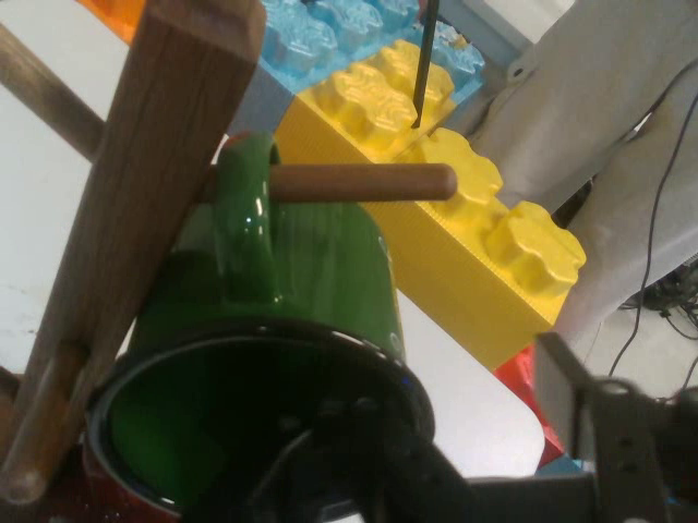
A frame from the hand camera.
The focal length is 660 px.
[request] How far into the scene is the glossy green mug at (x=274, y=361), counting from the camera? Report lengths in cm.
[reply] 20.1 cm
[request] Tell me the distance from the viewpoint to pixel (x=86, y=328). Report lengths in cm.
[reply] 18.5 cm
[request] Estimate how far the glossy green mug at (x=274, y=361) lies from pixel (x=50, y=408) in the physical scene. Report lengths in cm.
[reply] 6.3 cm
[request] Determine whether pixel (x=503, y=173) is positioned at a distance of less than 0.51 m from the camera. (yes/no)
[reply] no
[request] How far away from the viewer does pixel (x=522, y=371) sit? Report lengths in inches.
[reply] 36.1 in
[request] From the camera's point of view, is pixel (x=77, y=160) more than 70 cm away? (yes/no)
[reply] no
